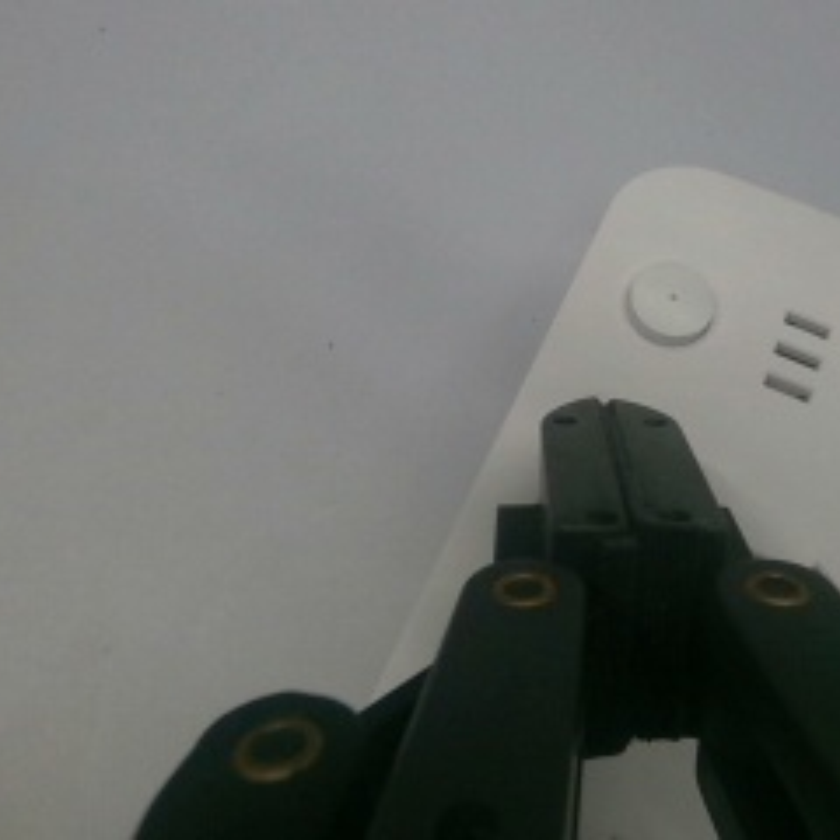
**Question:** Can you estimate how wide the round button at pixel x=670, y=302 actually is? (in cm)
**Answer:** 1.5 cm

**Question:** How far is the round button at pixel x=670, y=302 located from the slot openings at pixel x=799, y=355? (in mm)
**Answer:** 23 mm

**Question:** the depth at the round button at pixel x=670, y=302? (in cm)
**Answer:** 12.4 cm

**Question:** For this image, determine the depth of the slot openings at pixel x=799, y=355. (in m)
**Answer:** 0.124 m

